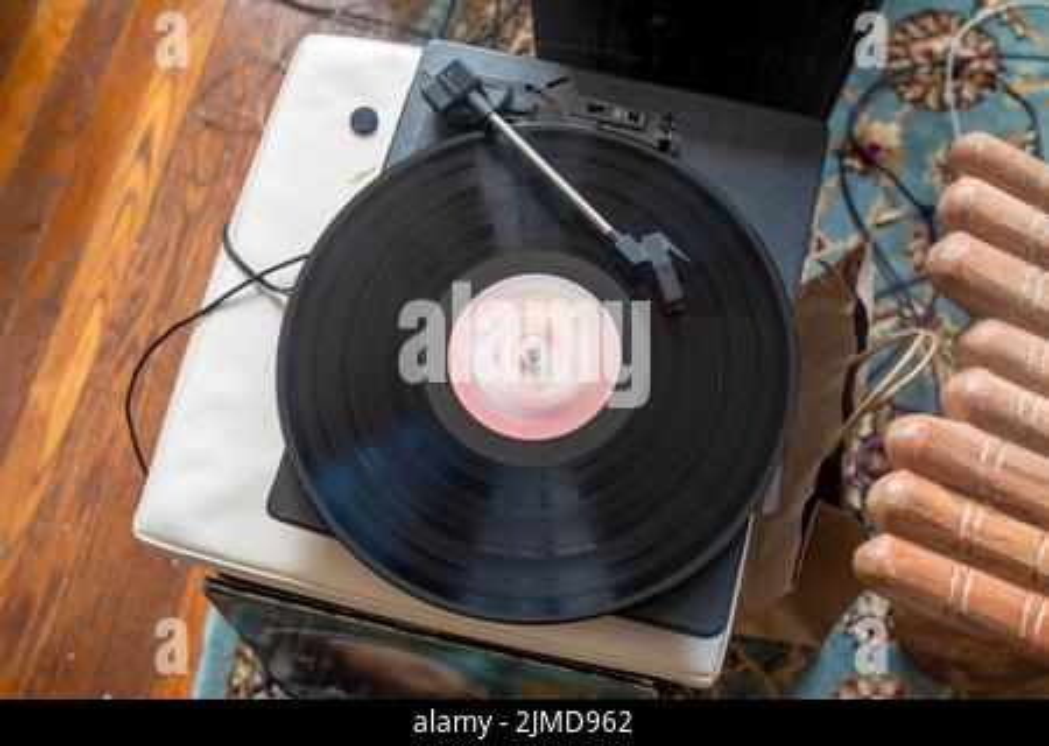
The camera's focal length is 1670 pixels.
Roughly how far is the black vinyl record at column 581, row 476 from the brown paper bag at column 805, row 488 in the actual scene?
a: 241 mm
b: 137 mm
a
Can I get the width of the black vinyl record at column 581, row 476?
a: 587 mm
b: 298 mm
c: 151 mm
b
